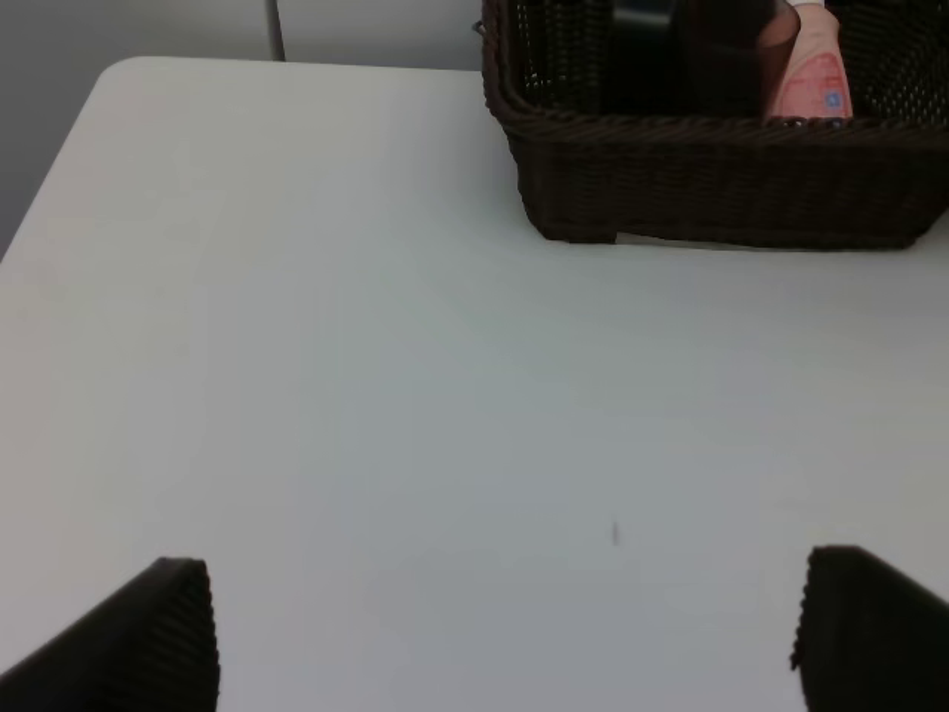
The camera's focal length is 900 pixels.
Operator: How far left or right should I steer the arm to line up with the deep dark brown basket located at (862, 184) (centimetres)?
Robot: 20.2 right
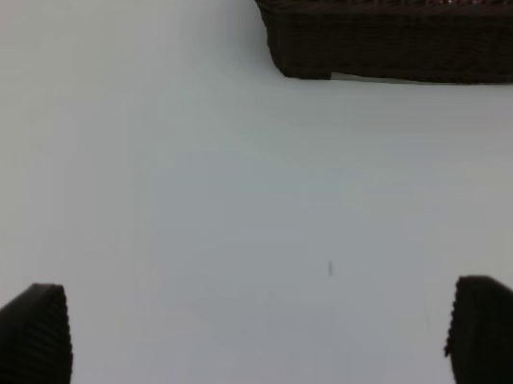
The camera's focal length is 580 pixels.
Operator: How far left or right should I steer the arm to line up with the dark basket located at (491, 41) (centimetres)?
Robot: 20.3 right
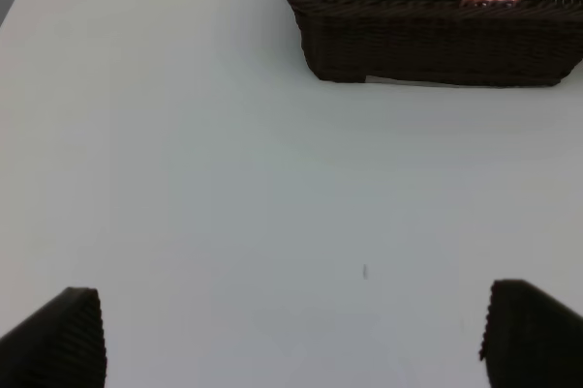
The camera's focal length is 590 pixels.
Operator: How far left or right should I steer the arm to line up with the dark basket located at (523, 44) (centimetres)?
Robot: 20.0 right
